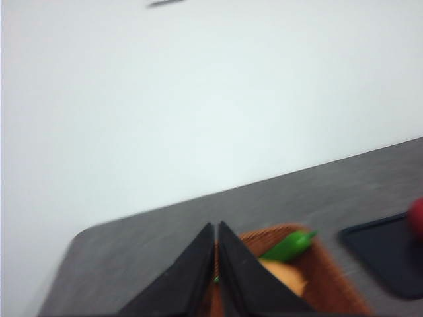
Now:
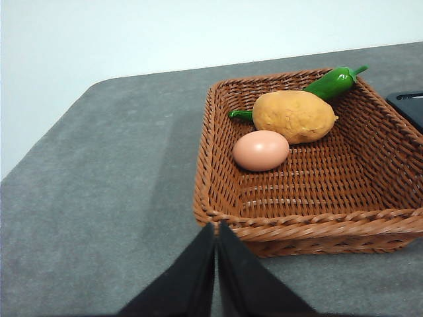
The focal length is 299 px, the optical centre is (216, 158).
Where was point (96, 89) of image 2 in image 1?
[78, 244]
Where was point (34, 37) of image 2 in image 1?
[16, 204]
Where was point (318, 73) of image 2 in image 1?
[279, 231]
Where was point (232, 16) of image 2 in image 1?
[197, 160]
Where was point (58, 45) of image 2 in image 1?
[40, 206]
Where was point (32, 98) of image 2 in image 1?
[14, 257]
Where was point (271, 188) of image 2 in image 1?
out of view
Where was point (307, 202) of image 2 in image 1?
out of view
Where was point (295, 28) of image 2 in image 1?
[251, 161]
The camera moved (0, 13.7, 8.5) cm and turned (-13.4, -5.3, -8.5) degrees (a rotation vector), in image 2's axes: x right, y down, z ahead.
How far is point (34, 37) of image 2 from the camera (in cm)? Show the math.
In image 1: (16, 204)
Lens distortion: small
Without the rotation = (16, 204) rotated by (13.4, 5.3, 8.5) degrees = (54, 107)
Shift in y = 107 − 37 = 70 px
Pixels from centre = 107 − 158 = -51 px
Depth = (focal length × move down − pixels from centre × move ahead) ÷ shift = (299 × 13.7 − (-51) × 8.5) ÷ 70 = (4096.3 − (-433.5)) ÷ 70 = 4529.8 ÷ 70 = 64.7 cm
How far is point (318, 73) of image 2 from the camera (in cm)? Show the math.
In image 1: (279, 231)
Lens distortion: small
Without the rotation = (279, 231) rotated by (13.4, 5.3, 8.5) degrees = (300, 171)
Shift in y = 171 − 73 = 98 px
Pixels from centre = 171 − 158 = 13 px
Depth = (focal length × move down − pixels from centre × move ahead) ÷ shift = (299 × 13.7 − 13 × 8.5) ÷ 98 = (4096.3 − 110.5) ÷ 98 = 3985.8 ÷ 98 = 40.7 cm
